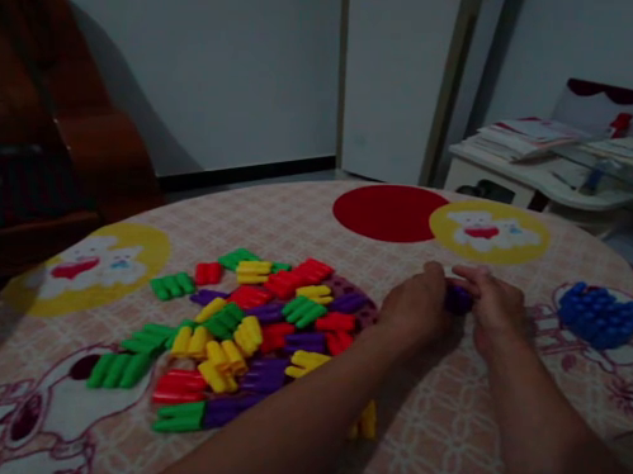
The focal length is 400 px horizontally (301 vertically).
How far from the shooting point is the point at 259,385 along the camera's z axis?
0.378m

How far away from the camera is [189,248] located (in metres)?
0.595

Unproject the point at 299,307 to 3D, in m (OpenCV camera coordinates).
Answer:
(-0.018, 0.105, 0.447)

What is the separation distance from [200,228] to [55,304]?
22.2cm

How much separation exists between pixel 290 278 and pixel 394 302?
0.157 meters

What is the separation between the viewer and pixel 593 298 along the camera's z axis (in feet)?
1.414

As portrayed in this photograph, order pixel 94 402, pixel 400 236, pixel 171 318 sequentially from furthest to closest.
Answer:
pixel 400 236 > pixel 171 318 > pixel 94 402

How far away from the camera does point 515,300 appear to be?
0.383 metres

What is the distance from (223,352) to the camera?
15.28 inches

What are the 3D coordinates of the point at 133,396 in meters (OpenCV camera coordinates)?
(-0.166, 0.194, 0.380)

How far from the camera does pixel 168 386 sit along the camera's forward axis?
1.239 ft

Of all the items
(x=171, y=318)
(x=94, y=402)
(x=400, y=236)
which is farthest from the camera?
(x=400, y=236)

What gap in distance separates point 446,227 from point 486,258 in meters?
0.106

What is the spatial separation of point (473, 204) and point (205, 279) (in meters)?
0.496

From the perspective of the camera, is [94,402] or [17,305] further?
[17,305]

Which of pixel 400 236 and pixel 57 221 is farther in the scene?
pixel 57 221

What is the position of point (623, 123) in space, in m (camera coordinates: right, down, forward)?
(0.917, -0.454, 1.113)

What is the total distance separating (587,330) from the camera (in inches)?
15.92

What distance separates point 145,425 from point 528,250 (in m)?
0.558

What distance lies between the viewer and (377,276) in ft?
1.751

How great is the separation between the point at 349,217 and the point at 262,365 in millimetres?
368

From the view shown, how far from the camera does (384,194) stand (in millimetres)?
750
